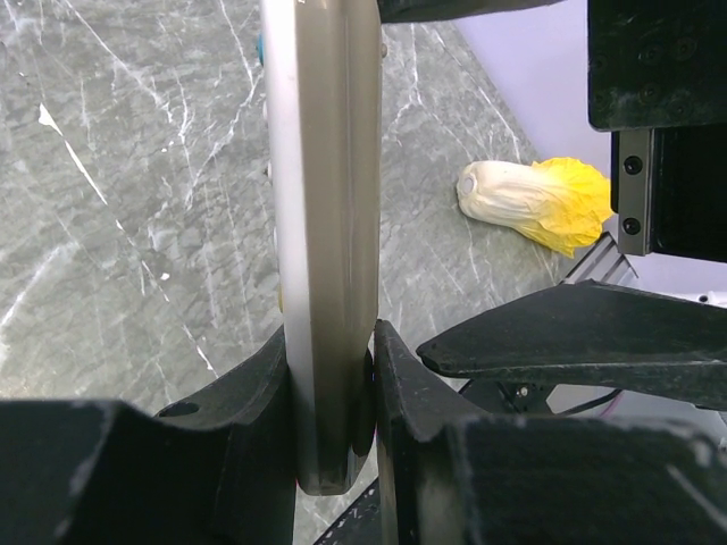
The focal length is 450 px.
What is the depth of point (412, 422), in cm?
6.7
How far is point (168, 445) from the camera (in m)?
0.044
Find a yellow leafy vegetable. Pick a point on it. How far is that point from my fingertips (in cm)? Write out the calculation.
Where the fingertips would meet: at (344, 328), depth ≈ 14.9 cm
Yellow leafy vegetable: at (553, 201), depth ≈ 55.1 cm
Forward = object depth - fingertip depth = 55.1 - 14.9 = 40.2 cm
Right of the fingertips ≈ 24.4 cm
Down from the fingertips ≈ -11.0 cm
Straight-line distance = √(forward² + right² + down²) = √(40.2² + 24.4² + (-11.0)²) = 48.3 cm
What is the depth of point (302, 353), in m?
0.098
